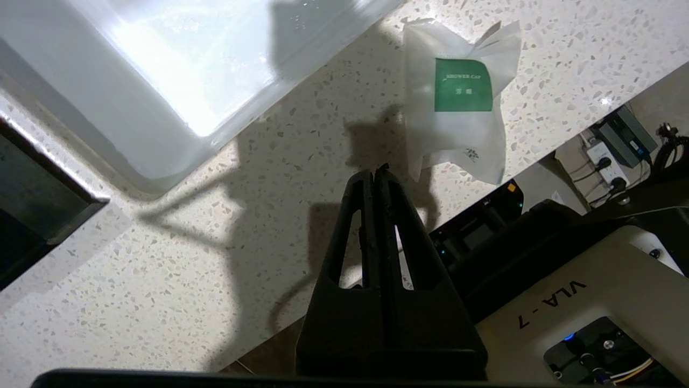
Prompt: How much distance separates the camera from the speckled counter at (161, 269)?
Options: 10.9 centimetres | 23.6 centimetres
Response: 23.6 centimetres

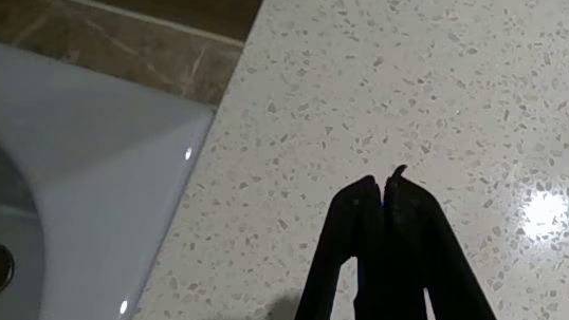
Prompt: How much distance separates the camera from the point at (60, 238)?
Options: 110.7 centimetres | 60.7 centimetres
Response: 60.7 centimetres

